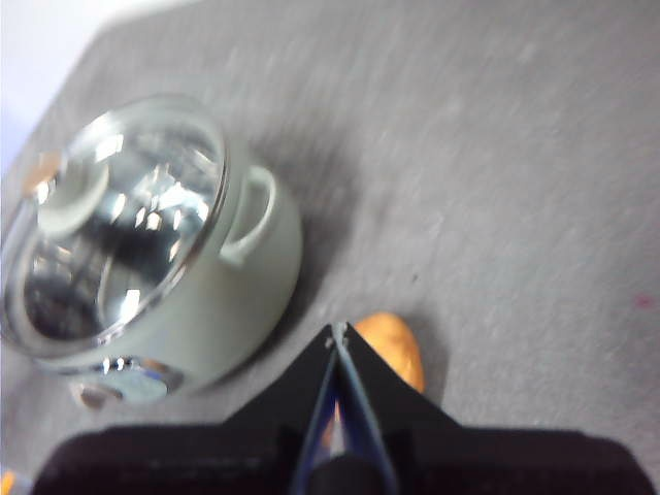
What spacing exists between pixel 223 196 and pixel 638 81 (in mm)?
346

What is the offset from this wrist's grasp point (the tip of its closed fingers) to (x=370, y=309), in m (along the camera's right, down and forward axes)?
(0.028, 0.028, 0.258)

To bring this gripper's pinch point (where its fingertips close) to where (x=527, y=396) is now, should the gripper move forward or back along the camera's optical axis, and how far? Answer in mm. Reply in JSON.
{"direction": "forward", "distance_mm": 179}

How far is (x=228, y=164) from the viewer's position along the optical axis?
34.6cm

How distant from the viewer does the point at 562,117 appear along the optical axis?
1.300ft

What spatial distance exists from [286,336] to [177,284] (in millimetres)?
133

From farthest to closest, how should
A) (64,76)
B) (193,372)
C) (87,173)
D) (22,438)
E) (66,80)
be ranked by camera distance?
(64,76), (66,80), (22,438), (193,372), (87,173)

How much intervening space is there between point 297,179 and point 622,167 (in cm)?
29.7

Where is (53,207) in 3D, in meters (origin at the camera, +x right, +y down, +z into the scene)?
(-0.206, -0.028, 0.337)

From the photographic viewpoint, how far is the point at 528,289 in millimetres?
344

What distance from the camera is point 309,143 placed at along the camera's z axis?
0.517 meters

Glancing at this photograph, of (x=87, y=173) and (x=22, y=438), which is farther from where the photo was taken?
(x=22, y=438)

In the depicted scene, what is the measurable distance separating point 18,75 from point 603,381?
1108 millimetres

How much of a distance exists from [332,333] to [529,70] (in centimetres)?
40.4

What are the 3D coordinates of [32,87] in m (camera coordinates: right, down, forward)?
(-0.619, -0.323, 0.944)

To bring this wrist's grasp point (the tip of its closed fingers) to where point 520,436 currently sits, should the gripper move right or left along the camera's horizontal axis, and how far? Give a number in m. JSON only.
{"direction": "right", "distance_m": 0.022}

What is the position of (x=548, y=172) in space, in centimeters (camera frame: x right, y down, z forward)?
(17.0, -6.0, 37.9)

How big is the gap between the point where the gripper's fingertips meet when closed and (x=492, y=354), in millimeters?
235

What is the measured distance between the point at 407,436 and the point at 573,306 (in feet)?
1.005

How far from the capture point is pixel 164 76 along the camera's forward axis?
0.732m

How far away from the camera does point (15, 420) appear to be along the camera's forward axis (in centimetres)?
51.2

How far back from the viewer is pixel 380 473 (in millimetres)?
75

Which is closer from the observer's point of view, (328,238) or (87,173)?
(87,173)

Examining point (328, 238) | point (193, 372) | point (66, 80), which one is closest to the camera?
point (193, 372)

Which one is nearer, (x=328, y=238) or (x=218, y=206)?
(x=218, y=206)

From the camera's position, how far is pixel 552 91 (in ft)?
1.355

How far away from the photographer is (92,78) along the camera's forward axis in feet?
2.779
